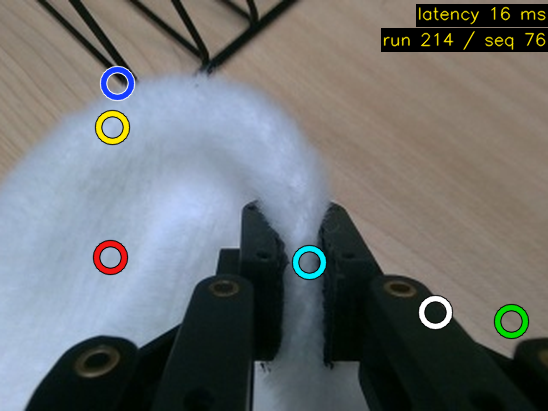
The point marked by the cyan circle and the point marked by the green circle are 3.5 inches apart.
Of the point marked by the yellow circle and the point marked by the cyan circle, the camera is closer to the point marked by the cyan circle.
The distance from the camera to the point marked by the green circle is 5.2 inches.
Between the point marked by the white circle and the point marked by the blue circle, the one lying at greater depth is the point marked by the blue circle.
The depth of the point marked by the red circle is 5.3 inches.
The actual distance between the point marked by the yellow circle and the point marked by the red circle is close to 1.9 inches.
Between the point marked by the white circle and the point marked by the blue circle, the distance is 6.5 inches.
